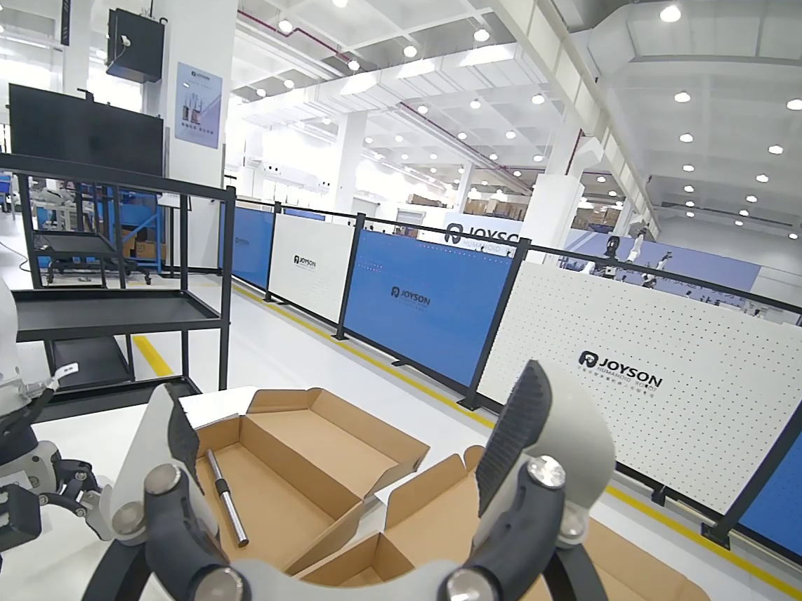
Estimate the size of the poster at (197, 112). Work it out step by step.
True span ≈ 55.2 cm
Edge pixels: (195, 143), (200, 70)
Span in the image = √((200 − 195)² + (143 − 70)²) = 73 px
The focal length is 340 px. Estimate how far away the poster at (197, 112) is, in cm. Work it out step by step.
Depth = focal length × true span ÷ span in the image = 340 × 55.2 ÷ 73 = 257.1 cm
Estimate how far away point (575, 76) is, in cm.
298.2
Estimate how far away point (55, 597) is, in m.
0.355
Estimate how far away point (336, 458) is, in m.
0.628
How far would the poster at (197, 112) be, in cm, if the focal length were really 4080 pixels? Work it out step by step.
Depth = focal length × true span ÷ span in the image = 4080 × 55.2 ÷ 73 = 3085.2 cm
